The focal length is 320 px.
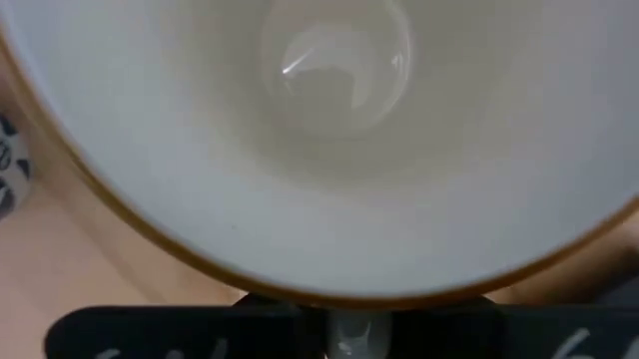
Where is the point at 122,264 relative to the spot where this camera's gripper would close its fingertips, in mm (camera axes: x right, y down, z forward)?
(-107, 23, 50)

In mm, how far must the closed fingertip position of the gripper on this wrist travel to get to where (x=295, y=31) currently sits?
82

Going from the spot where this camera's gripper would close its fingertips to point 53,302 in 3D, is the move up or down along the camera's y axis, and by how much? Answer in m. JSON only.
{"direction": "down", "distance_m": 0.042}

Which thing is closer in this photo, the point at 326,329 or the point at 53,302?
the point at 326,329

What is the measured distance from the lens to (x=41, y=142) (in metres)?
0.143

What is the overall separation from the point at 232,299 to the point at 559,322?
6.21 inches

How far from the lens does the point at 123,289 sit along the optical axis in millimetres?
162

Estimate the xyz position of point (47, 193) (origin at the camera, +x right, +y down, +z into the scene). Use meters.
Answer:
(-0.125, 0.006, 0.149)

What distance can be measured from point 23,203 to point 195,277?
8.5 cm

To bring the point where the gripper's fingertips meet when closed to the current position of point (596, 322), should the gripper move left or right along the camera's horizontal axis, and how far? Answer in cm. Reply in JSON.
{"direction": "right", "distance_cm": 2.0}

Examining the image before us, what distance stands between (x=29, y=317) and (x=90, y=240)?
5.3 cm

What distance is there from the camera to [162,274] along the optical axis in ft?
0.530

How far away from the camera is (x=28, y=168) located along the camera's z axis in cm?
14.6

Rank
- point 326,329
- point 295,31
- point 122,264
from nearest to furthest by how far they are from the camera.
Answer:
1. point 326,329
2. point 295,31
3. point 122,264

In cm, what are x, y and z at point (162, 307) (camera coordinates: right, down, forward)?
(-1.7, 1.4, 3.6)

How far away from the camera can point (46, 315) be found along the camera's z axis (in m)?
0.162

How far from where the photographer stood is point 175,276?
0.533 feet

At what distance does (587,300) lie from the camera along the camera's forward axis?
0.182m

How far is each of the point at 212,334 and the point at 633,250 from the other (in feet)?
0.786

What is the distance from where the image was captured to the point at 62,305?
161mm

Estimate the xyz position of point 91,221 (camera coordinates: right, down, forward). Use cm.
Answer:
(-10.8, 2.0, 15.4)

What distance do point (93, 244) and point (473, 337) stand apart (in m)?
0.173

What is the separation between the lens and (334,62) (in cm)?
12.8

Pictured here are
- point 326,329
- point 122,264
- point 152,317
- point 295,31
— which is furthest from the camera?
point 122,264

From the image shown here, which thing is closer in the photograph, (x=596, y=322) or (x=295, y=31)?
(x=596, y=322)

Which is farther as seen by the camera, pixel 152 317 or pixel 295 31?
pixel 295 31
